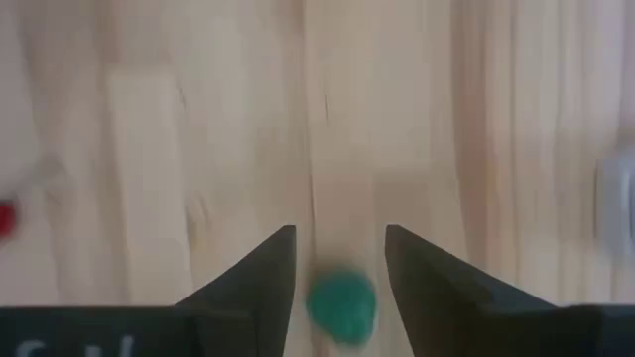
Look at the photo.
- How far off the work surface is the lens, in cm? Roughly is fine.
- 24 centimeters
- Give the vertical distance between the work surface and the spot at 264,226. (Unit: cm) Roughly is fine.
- 0 centimeters
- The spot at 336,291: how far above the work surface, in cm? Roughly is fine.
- 4 centimeters
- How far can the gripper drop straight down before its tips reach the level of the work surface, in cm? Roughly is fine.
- 13 centimeters
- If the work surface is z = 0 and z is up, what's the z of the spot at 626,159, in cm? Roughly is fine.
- 2 centimeters
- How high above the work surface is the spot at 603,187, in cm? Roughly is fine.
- 2 centimeters
